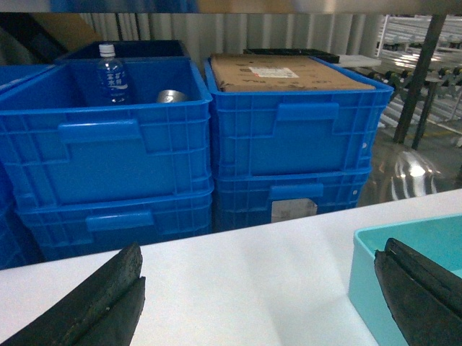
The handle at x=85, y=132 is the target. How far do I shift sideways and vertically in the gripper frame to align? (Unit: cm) 21.0 cm left, 7.3 cm down
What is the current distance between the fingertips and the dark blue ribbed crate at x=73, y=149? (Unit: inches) 15.8 in
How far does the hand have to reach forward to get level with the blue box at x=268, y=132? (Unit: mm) 400 mm
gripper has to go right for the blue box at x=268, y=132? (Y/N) Y
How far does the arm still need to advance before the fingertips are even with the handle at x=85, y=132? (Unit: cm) 29.6 cm
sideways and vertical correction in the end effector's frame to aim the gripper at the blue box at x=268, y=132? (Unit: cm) 4.9 cm right, 11.5 cm down
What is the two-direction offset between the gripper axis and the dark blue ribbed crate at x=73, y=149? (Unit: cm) 24.0 cm left, 10.2 cm down
